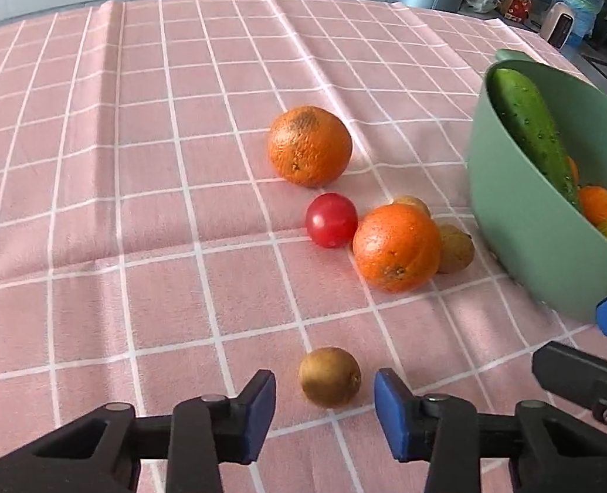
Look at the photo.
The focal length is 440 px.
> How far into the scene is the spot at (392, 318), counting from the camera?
Somewhere near 0.211 m.
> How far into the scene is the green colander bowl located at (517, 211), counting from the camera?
Somewhere near 0.195 m.
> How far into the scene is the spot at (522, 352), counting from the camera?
Somewhere near 0.210 m.
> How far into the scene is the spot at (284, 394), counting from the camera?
Somewhere near 0.179 m.
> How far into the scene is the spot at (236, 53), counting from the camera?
Somewhere near 0.343 m.
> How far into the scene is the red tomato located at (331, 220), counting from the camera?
Somewhere near 0.217 m.
